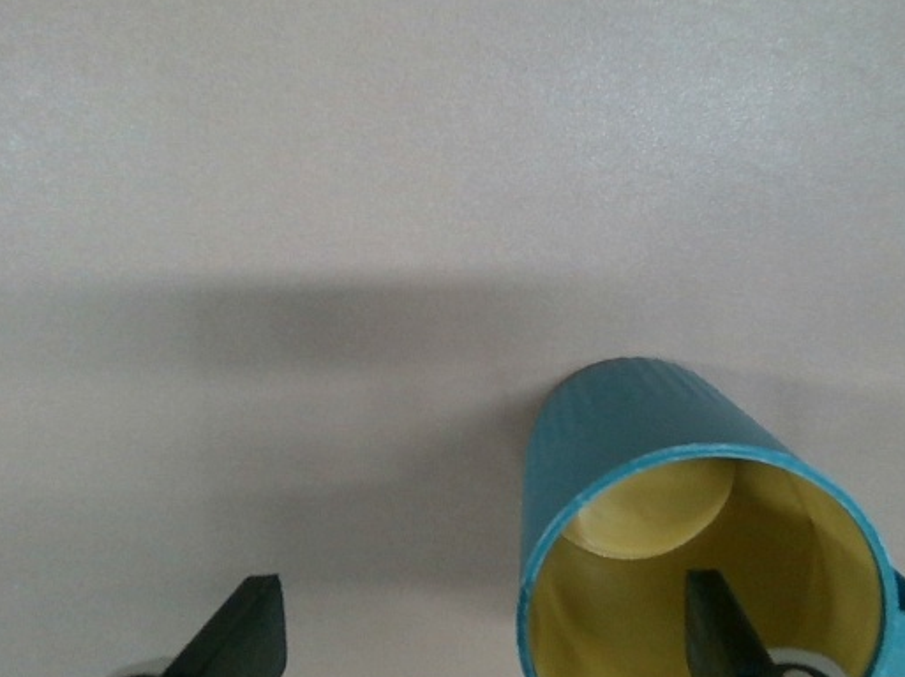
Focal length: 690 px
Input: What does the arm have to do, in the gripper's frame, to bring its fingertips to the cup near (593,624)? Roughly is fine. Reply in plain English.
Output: Your fingertips get to the cup near (593,624) if you move the hand 29 millimetres to the right, 27 millimetres down and 29 millimetres forward.
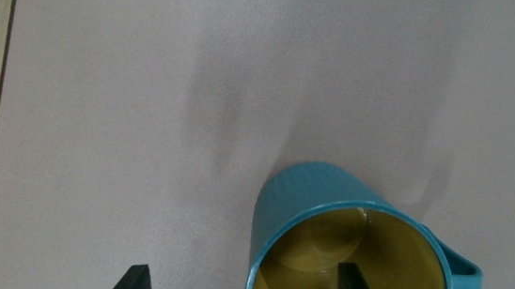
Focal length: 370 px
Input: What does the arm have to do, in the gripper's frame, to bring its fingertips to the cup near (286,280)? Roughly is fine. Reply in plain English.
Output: Your fingertips get to the cup near (286,280) if you move the hand 22 millimetres to the right, 30 millimetres down and 52 millimetres forward.
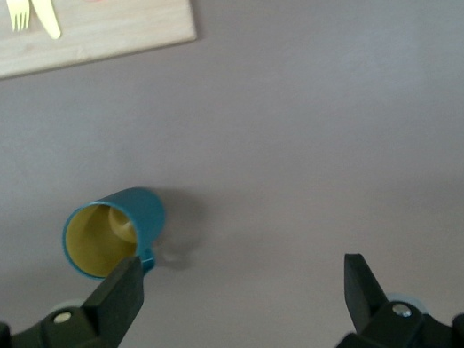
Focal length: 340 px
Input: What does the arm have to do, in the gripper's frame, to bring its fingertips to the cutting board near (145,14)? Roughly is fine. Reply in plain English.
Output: Your fingertips get to the cutting board near (145,14) if you move the hand 134 millimetres to the left, 177 millimetres up and 275 millimetres forward.
